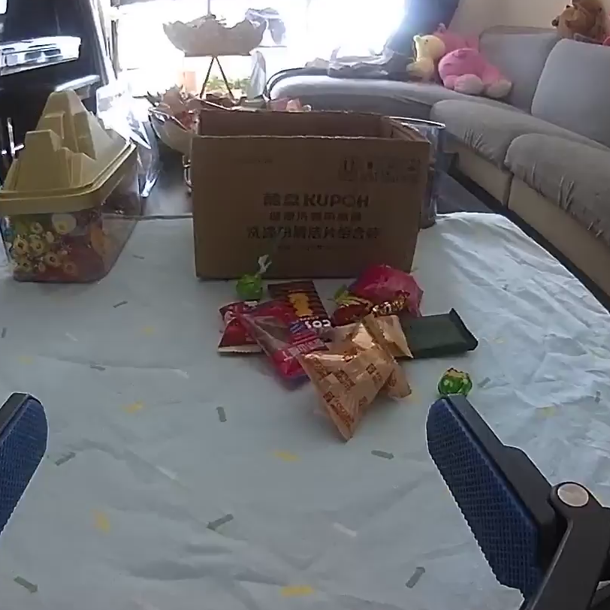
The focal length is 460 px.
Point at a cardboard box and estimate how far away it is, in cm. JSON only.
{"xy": [318, 191], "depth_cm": 43.1}
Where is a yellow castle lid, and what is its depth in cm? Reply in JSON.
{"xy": [68, 167], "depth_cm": 44.1}
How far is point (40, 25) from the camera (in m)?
2.398
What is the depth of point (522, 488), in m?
0.064
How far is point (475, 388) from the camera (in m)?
0.323
